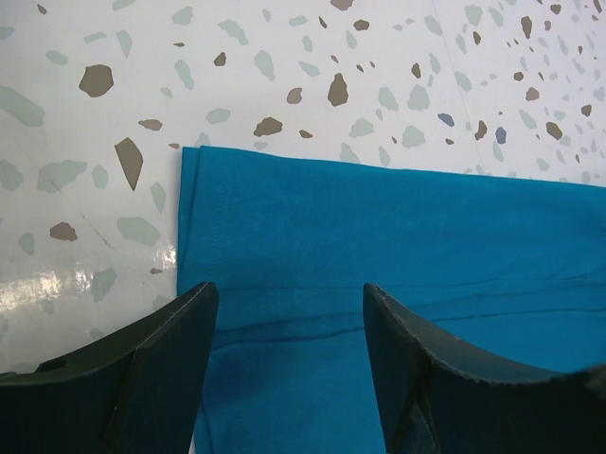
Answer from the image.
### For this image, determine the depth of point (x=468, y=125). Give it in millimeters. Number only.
284

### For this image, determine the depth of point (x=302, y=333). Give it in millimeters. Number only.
202

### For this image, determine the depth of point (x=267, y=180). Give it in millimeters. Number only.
209

